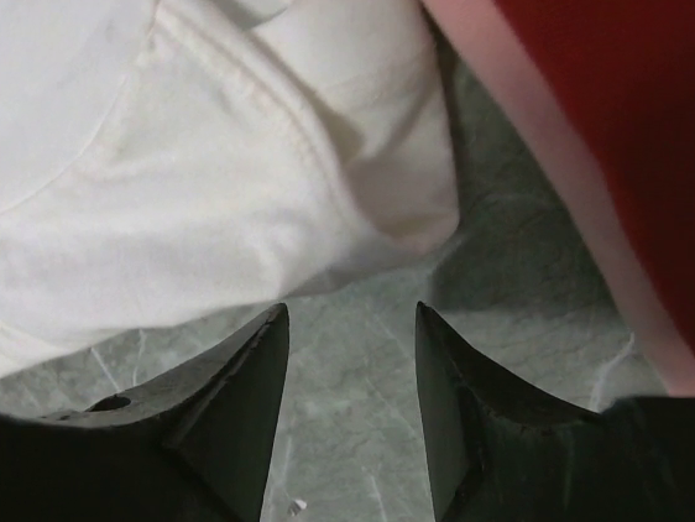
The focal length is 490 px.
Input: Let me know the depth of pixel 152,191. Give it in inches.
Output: ~6.5 inches.
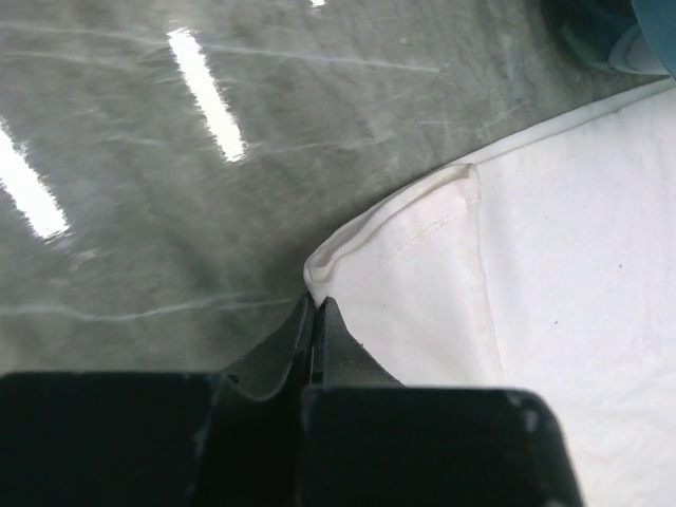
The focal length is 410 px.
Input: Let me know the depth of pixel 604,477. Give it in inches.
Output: ~13.8 inches.
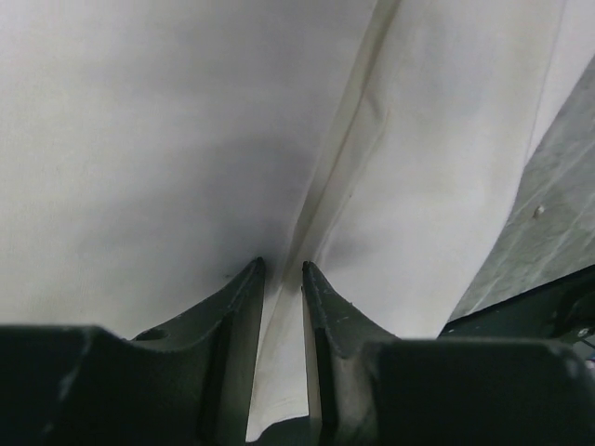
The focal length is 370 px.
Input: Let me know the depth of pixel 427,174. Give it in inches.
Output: ~6.4 inches.
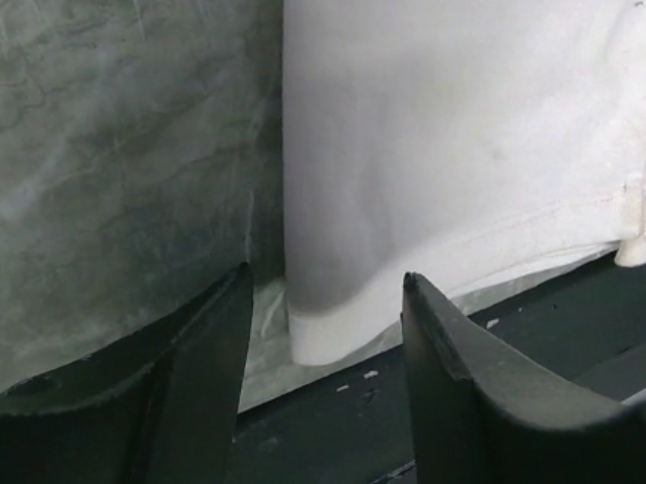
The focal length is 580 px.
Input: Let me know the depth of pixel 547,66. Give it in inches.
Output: ~6.2 inches.
